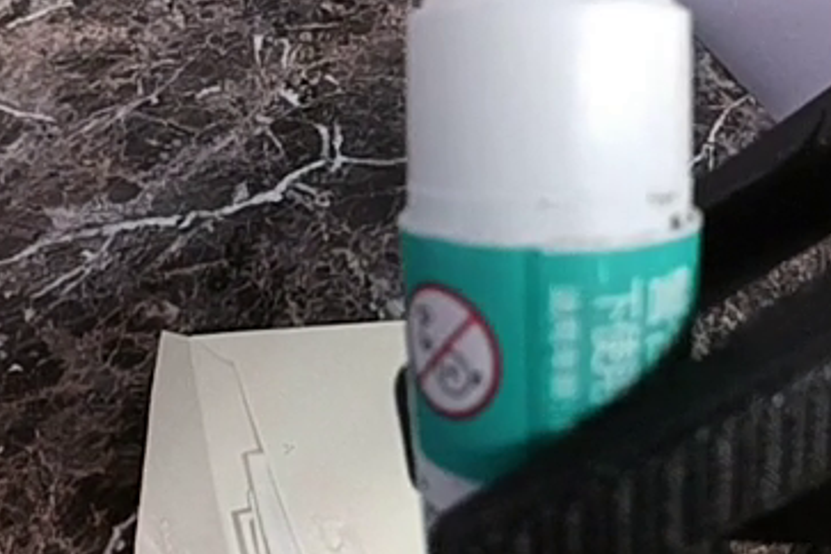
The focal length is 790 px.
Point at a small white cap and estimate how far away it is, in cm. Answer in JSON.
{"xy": [545, 42], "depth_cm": 4.9}
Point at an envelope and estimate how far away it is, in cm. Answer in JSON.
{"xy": [282, 552], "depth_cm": 29.1}
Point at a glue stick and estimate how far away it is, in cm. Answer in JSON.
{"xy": [550, 225], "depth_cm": 5.2}
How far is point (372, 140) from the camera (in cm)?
42.1
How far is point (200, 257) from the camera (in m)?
0.338
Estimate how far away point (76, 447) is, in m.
0.271
